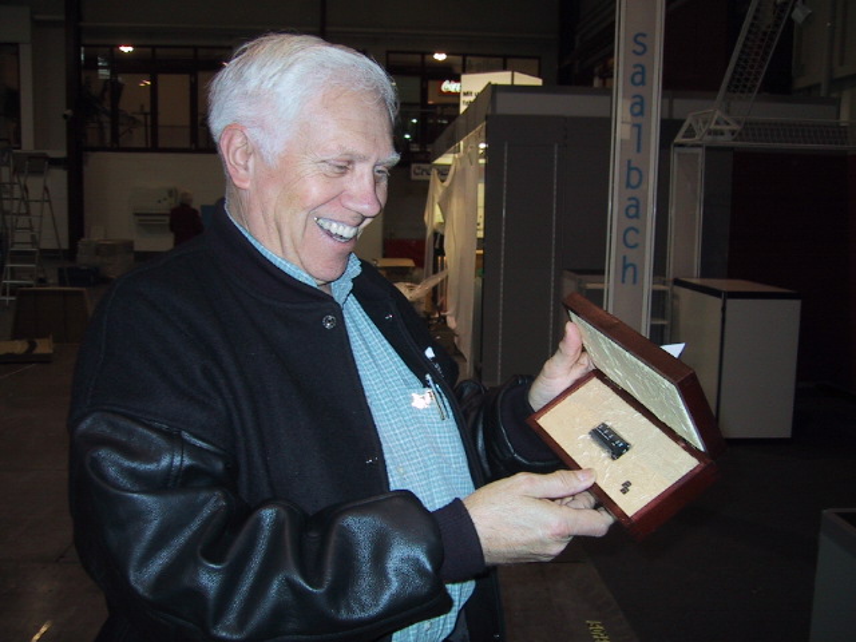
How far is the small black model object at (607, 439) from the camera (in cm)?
117.7
